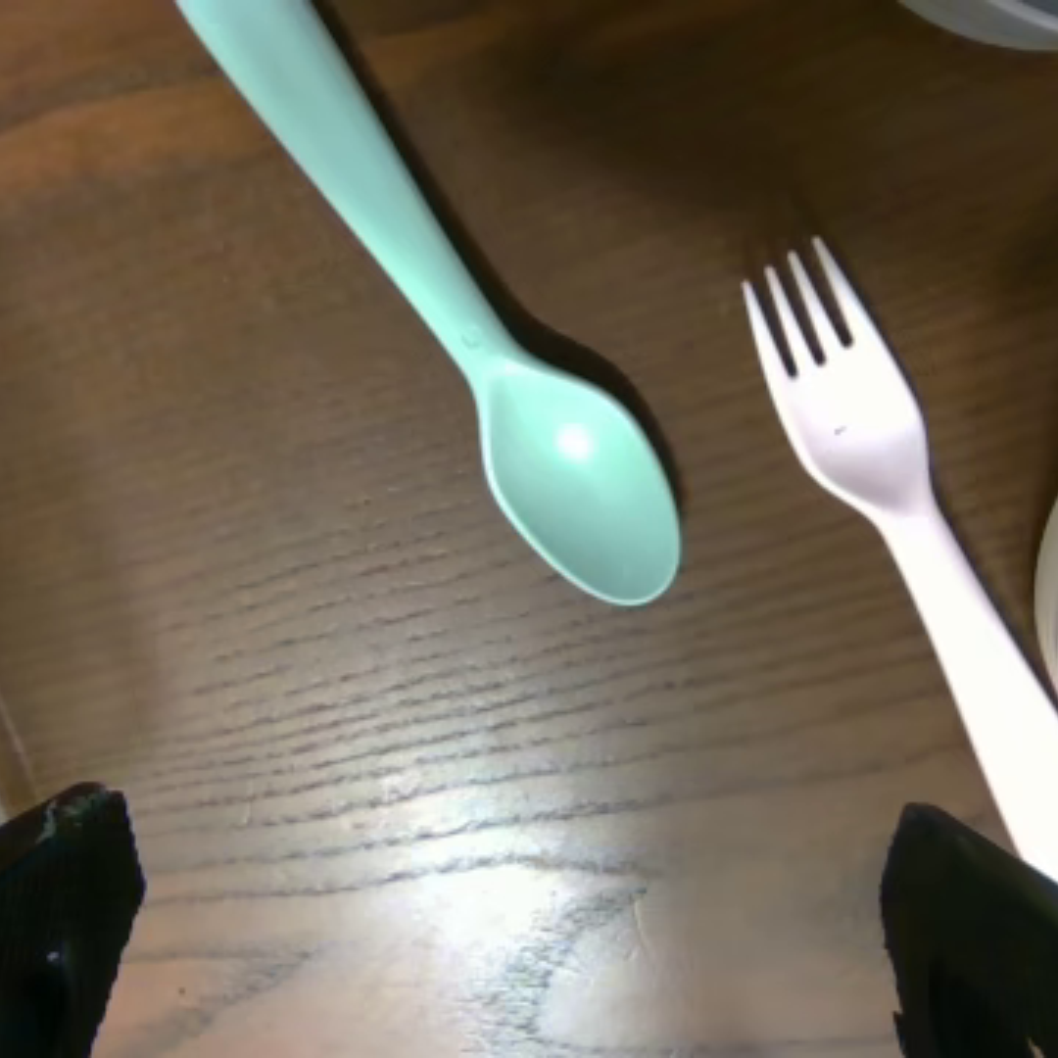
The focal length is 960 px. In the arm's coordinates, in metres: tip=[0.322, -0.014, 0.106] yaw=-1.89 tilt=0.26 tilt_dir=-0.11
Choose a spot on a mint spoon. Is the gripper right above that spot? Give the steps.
Mint spoon: pixel (574, 468)
Spot straight below the gripper: (528, 591)
Offset right in the picture ≈ 0.009 m
Offset up in the picture ≈ 0.029 m
Picture right, in the arm's axes = (cos(yaw), sin(yaw)) = (cos(-1.89), sin(-1.89)) = (-0.314, -0.949)
Picture up, in the arm's axes = (-sin(yaw), cos(yaw)) = (0.949, -0.314)
Move = offset right × picture right + offset up × picture up = 0.009 × (-0.314, -0.949) + 0.029 × (0.949, -0.314) = (0.025, -0.018) m
New position = tip + move = (0.322, -0.014) + (0.025, -0.018) = (0.347, -0.032) m
Length of the move = √(0.025² + (-0.018)²) = 0.031 m
Lined up (within 0.02 m)? 0.031 ≥ 0.02, so no
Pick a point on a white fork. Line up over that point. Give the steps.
White fork: pixel (841, 395)
Spot straight below the gripper: (528, 591)
Offset right in the picture ≈ 0.063 m
Offset up in the picture ≈ 0.044 m
Picture right, in the arm's axes = (cos(yaw), sin(yaw)) = (cos(-1.89), sin(-1.89)) = (-0.314, -0.949)
Picture up, in the arm's axes = (-sin(yaw), cos(yaw)) = (0.949, -0.314)
Move = offset right × picture right + offset up × picture up = 0.063 × (-0.314, -0.949) + 0.044 × (0.949, -0.314) = (0.022, -0.074) m
New position = tip + move = (0.322, -0.014) + (0.022, -0.074) = (0.344, -0.088) m
Length of the move = √(0.022² + (-0.074)²) = 0.077 m
Lined up to begin with (within 0.02 m)? 0.077 ≥ 0.02, so no
